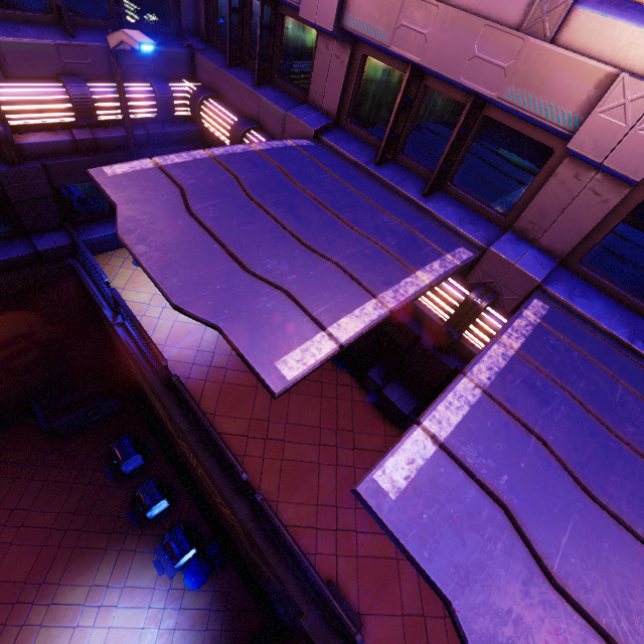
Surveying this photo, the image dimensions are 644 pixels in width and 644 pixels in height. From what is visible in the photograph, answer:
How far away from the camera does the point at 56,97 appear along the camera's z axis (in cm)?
682

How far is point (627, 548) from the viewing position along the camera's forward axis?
8.47 feet

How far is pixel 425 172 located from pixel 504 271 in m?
2.35

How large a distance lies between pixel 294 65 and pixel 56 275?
8.70 m

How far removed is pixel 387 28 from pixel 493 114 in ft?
6.72

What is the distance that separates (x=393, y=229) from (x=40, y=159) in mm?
8890

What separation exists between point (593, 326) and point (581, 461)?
2437mm

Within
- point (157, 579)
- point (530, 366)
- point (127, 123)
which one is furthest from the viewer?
point (157, 579)

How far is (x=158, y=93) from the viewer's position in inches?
314

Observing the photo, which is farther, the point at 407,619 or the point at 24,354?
the point at 24,354

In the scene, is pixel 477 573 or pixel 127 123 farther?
pixel 127 123

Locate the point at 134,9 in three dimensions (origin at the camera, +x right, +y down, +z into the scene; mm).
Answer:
(-4460, -7425, 7652)

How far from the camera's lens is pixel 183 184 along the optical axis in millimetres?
4469

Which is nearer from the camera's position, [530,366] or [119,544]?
[530,366]

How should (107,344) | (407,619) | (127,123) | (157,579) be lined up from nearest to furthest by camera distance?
(407,619) < (127,123) < (157,579) < (107,344)

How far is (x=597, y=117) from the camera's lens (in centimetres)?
358

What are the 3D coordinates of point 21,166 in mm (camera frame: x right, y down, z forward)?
(-7040, -3644, 7547)

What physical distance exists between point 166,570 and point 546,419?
11940 millimetres

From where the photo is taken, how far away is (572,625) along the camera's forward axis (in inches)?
86.7

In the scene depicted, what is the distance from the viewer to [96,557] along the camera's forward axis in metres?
9.95

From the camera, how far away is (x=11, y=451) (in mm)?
11195

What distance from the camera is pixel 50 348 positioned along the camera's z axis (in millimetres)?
11141

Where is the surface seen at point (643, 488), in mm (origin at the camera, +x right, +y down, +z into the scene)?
(2952, 1529, 2957)
